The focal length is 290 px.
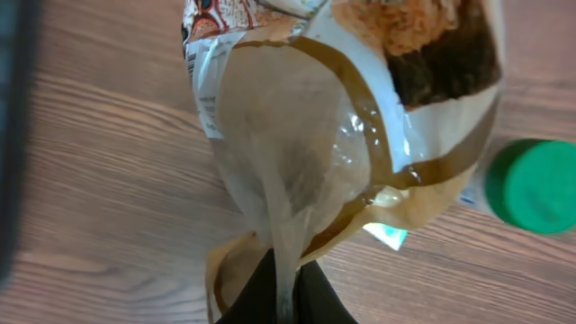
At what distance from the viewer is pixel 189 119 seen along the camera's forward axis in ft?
0.873

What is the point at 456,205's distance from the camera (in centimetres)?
28.2

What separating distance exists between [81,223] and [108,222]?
0.026 metres

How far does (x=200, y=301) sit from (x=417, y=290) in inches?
8.51

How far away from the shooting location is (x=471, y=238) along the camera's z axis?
287 mm

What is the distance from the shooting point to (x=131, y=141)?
0.267 m

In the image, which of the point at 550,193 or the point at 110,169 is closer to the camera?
the point at 550,193

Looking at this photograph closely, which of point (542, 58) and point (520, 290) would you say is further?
point (520, 290)

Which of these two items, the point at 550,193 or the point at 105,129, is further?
the point at 105,129

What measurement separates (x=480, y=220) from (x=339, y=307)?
28.6cm

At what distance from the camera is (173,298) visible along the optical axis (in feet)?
0.935

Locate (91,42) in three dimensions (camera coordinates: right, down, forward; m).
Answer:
(-0.175, -0.107, 0.256)

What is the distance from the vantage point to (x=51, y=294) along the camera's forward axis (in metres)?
0.281

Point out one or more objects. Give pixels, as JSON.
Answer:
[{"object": "crinkly brown-and-clear plastic snack bag", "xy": [297, 135]}]

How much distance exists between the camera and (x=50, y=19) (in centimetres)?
25.3

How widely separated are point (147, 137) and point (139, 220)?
7.9 cm

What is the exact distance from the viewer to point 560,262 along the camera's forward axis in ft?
0.959

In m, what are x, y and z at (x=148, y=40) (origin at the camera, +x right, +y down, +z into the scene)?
(-0.125, -0.108, 0.257)
